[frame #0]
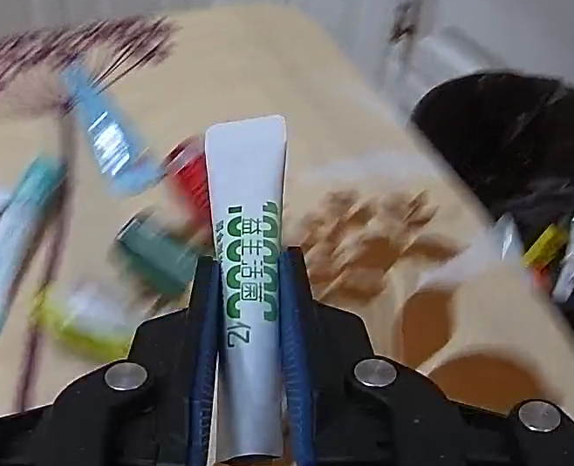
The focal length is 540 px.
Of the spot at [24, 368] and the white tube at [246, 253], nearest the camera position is the white tube at [246, 253].
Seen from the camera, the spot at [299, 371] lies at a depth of 3.3 inches.
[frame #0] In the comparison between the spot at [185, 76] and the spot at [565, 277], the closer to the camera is the spot at [185, 76].
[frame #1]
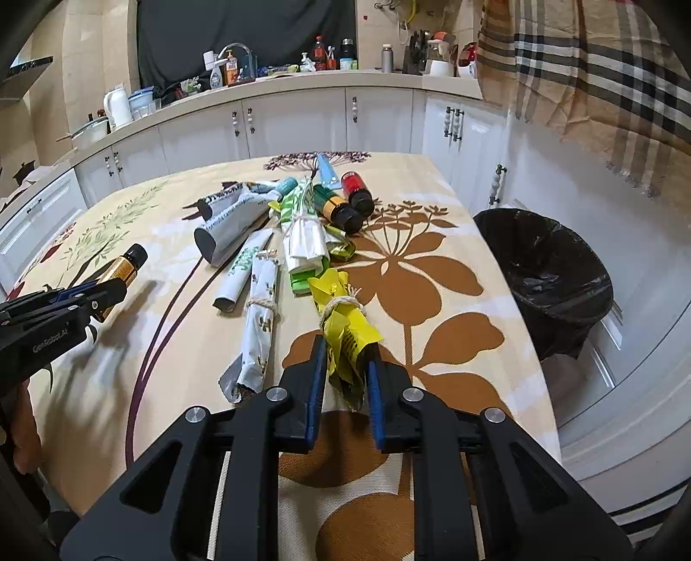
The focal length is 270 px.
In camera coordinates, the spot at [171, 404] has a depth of 4.5 inches.
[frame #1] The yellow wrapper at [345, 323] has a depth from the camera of 4.6 inches.
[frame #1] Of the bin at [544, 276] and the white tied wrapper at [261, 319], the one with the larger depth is the bin.
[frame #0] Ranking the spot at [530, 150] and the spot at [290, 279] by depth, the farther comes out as the spot at [530, 150].
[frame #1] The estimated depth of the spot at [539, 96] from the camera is 12.5 inches.
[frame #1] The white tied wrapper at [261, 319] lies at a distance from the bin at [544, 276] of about 20.6 inches.
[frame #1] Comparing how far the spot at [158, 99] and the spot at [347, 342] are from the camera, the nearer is the spot at [347, 342].
